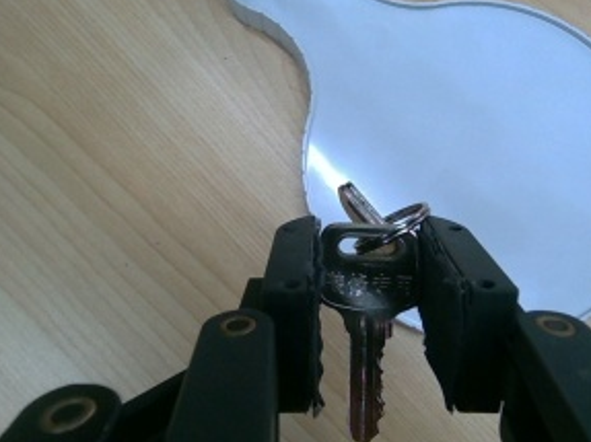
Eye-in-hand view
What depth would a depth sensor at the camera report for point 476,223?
Around 0.200 metres
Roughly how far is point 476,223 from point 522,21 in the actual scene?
Around 0.108 metres
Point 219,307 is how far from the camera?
Around 0.215 metres
